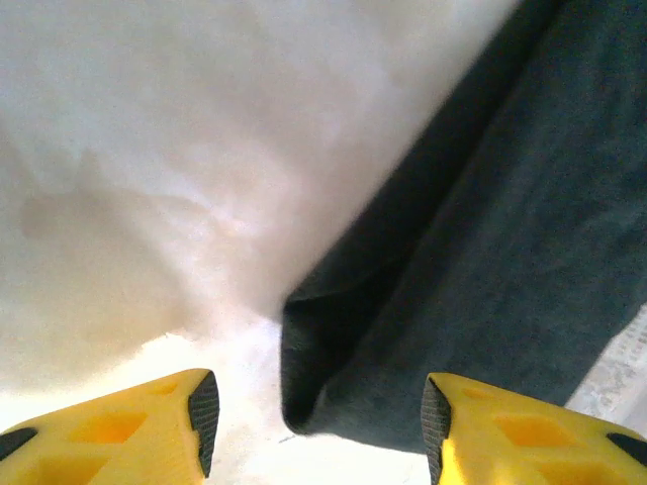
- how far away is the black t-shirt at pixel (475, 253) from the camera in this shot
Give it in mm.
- 132 millimetres
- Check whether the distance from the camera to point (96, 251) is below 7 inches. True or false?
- true
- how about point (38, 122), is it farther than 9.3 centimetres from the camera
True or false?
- false
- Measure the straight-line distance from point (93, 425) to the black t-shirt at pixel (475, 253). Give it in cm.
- 11.5 centimetres
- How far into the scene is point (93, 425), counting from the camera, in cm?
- 7.0 centimetres
